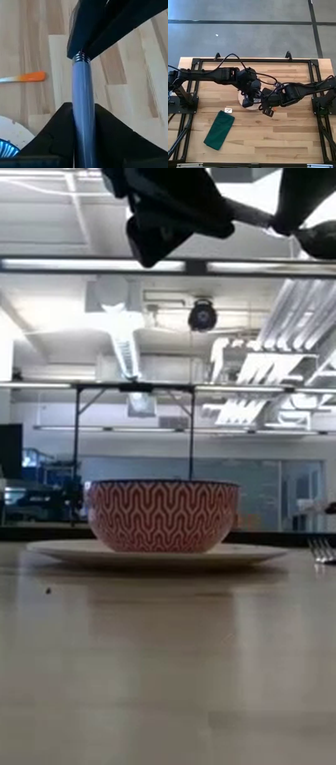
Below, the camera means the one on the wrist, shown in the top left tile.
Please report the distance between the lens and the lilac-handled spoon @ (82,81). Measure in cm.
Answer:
~9.3 cm
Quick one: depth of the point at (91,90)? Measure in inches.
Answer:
~3.7 in
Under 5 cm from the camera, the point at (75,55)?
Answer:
no
